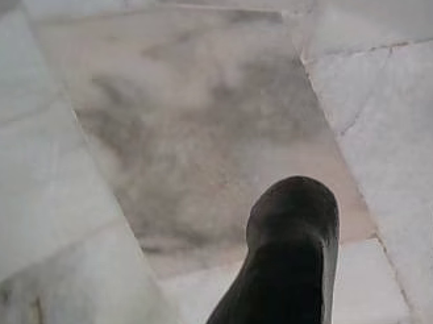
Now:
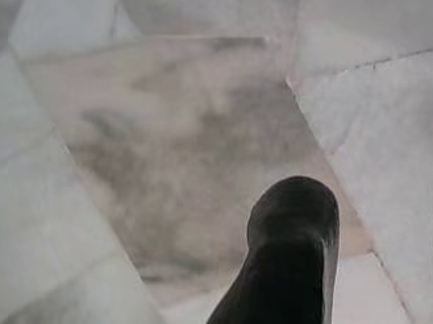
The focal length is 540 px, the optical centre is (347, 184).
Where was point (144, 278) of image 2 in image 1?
[144, 249]
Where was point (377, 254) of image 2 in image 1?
[380, 240]
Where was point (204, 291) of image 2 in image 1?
[204, 267]
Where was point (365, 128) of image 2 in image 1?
[377, 111]
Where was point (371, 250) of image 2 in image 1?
[375, 236]
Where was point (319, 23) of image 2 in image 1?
[338, 1]
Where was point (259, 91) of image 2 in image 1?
[273, 67]
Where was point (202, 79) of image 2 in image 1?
[215, 51]
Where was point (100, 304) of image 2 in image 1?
[98, 272]
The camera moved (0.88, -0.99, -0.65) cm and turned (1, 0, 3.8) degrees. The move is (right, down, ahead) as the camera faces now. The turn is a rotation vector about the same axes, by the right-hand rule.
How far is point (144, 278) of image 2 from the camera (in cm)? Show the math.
Match in image 1: (144, 249)
Lens distortion: small
Corrected for the turn = (144, 249) rotated by (-1, 0, -3.8) degrees = (149, 272)
Parallax in y = 272 − 278 = -6 px, too small to triangulate
Depth ≈ 71.6 cm
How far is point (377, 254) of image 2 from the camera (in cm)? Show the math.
Match in image 1: (380, 240)
Lens distortion: small
Corrected for the turn = (380, 240) rotated by (-1, 0, -3.8) degrees = (384, 247)
Parallax in x = 384 − 377 = 7 px, too small to triangulate
Depth ≈ 65.4 cm
